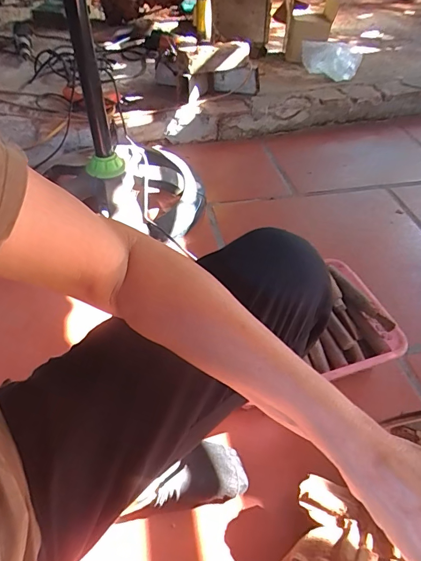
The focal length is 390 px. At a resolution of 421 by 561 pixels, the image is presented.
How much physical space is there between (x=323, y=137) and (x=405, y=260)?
0.622 meters

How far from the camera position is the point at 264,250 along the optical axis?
35.5 centimetres

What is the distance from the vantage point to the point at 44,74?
4.790 feet

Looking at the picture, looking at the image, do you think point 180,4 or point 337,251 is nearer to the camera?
point 337,251

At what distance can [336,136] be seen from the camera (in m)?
1.325

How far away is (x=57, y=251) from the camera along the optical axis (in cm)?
25.0

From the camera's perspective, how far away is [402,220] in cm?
101.3

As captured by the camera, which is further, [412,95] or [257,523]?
[412,95]

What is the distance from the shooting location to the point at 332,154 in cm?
122.2

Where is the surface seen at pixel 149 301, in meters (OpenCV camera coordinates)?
(-0.045, 0.015, 0.291)

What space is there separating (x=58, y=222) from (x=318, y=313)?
0.744 feet

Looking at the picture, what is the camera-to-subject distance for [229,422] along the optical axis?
64.1cm

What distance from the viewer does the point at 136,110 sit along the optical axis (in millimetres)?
1252

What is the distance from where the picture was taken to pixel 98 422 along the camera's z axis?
13.87 inches

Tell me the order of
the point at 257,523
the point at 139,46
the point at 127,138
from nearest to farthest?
the point at 257,523 < the point at 127,138 < the point at 139,46

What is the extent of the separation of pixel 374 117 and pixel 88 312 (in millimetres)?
1182

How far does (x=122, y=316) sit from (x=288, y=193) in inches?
34.21

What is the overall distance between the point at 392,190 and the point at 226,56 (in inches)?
25.22

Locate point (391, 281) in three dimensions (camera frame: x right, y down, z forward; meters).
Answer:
(0.398, 0.002, 0.865)

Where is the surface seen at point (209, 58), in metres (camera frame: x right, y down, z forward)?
(-0.004, -0.694, 1.229)

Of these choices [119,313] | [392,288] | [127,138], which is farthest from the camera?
[127,138]

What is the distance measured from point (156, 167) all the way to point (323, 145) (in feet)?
1.901

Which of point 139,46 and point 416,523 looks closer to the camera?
point 416,523
